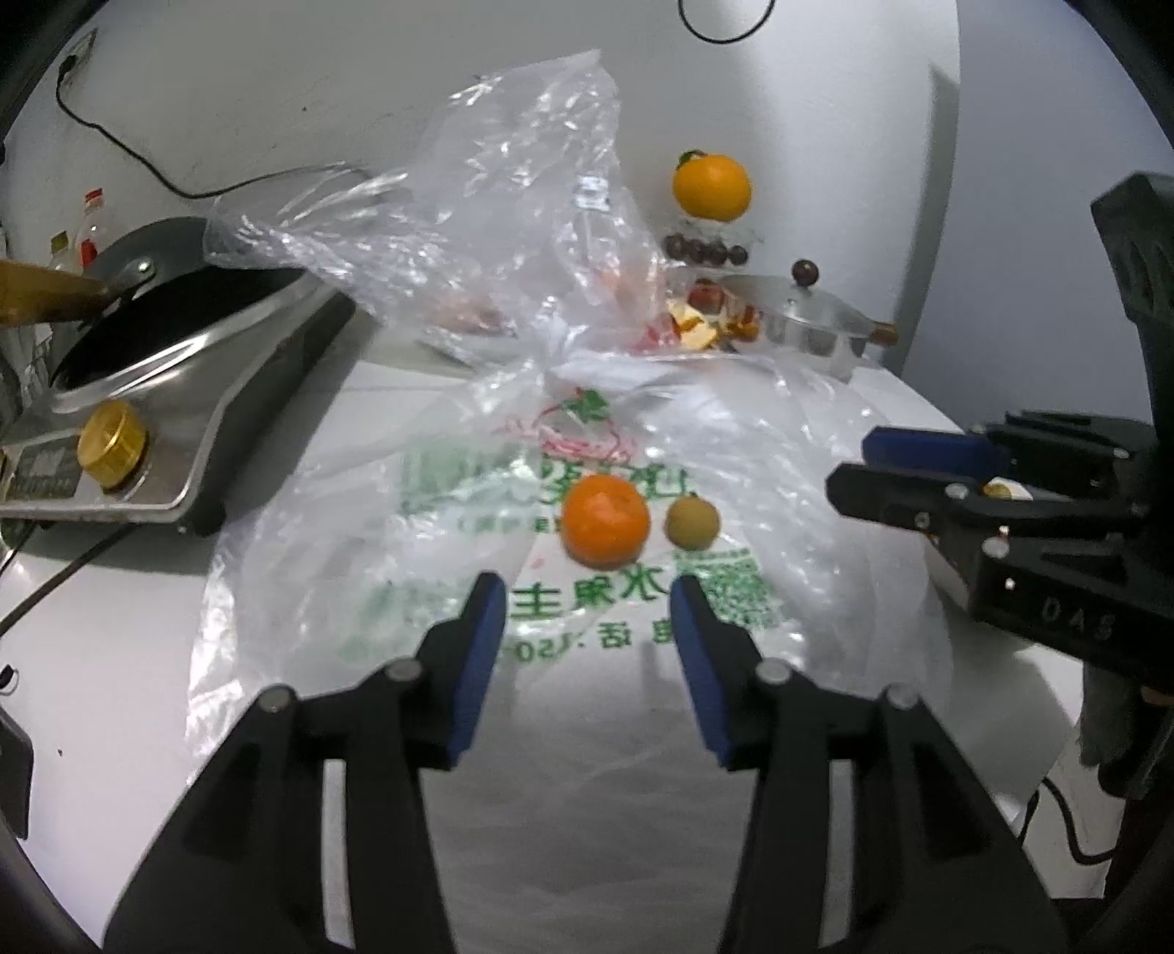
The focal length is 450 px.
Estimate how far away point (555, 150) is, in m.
0.258
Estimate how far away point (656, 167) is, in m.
0.506
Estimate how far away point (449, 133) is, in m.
0.196
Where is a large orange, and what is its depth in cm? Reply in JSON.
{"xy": [605, 511], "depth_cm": 18.8}
